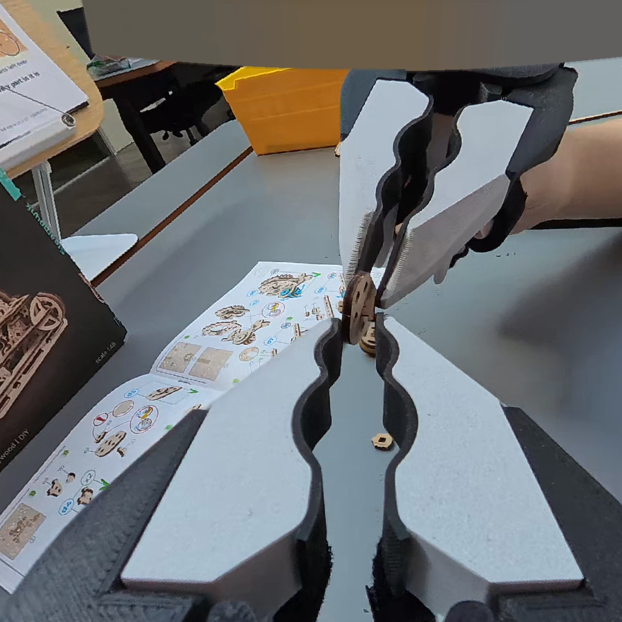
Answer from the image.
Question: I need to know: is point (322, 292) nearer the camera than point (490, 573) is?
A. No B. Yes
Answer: A

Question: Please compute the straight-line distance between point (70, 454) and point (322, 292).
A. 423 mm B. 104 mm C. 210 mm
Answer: C

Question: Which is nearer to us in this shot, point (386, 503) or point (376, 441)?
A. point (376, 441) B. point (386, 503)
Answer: B

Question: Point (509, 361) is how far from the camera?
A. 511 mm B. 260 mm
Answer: B

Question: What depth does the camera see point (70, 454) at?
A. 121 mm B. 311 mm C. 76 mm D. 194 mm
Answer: B

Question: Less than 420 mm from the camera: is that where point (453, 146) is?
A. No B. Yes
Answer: B

